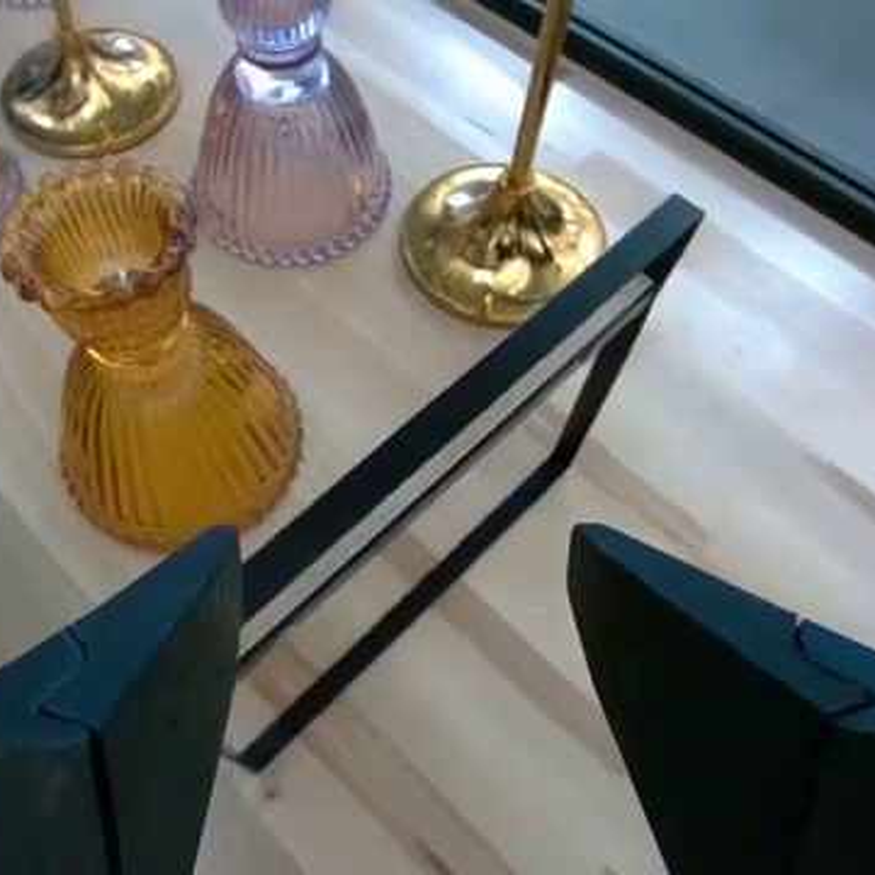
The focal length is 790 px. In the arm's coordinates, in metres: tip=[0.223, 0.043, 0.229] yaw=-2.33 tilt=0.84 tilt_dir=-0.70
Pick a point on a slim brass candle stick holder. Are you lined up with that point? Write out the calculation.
Slim brass candle stick holder: pixel (91, 88)
Going straight down, the gripper lands at: (412, 752)
Error right in the picture ≈ -0.111 m
Error up in the picture ≈ 0.205 m
Picture right, in the arm's axes = (cos(yaw), sin(yaw)) = (cos(-2.33), sin(-2.33)) = (-0.688, -0.725)
Picture up, in the arm's axes = (-sin(yaw), cos(yaw)) = (0.725, -0.688)
Move = error right × picture right + error up × picture up = -0.111 × (-0.688, -0.725) + 0.205 × (0.725, -0.688) = (0.225, -0.061) m
Target = tip + move = (0.223, 0.043) + (0.225, -0.061) = (0.448, -0.018) m
Distance to move = √(0.225² + (-0.061)²) = 0.233 m
Lined up (within 0.02 m)? 0.233 ≥ 0.02, so no
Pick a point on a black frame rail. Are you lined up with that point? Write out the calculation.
Black frame rail: pixel (586, 326)
Going straight down, the gripper lands at: (412, 752)
Error right in the picture ≈ 0.051 m
Error up in the picture ≈ 0.100 m
Picture right, in the arm's axes = (cos(yaw), sin(yaw)) = (cos(-2.33), sin(-2.33)) = (-0.688, -0.725)
Picture up, in the arm's axes = (-sin(yaw), cos(yaw)) = (0.725, -0.688)
Move = error right × picture right + error up × picture up = 0.051 × (-0.688, -0.725) + 0.100 × (0.725, -0.688) = (0.037, -0.106) m
Target = tip + move = (0.223, 0.043) + (0.037, -0.106) = (0.260, -0.063) m
Distance to move = √(0.037² + (-0.106)²) = 0.112 m
Lined up (within 0.02 m)? 0.112 ≥ 0.02, so no
